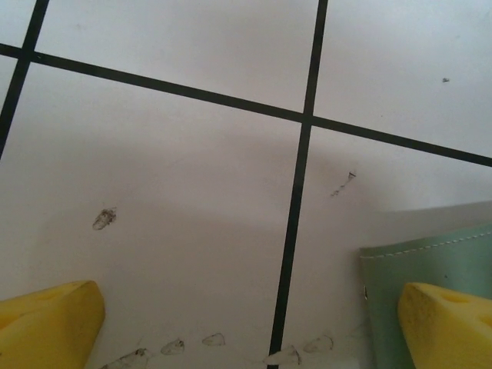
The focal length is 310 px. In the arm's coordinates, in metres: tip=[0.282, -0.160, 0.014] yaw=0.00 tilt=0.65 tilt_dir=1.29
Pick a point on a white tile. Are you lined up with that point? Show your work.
White tile: pixel (244, 49)
Spot straight below the gripper: (243, 292)
Error right in the image ≈ 0.000 m
Error up in the image ≈ 0.087 m
Image right, in the arm's axes = (cos(yaw), sin(yaw)) = (cos(0.00), sin(0.00)) = (1.000, 0.000)
Image up, in the arm's axes = (-sin(yaw), cos(yaw)) = (0.000, 1.000)
Move = error right * image right + error up * image up = 0.000 * (1.000, 0.000) + 0.087 * (0.000, 1.000) = (0.000, 0.087) m
New position = tip + move = (0.282, -0.160) + (0.000, 0.087) = (0.282, -0.073) m
Distance to move = sqrt(0.000^2 + 0.087^2) = 0.087 m
Lined up (within 0.02 m)? 0.087 >= 0.02, so no
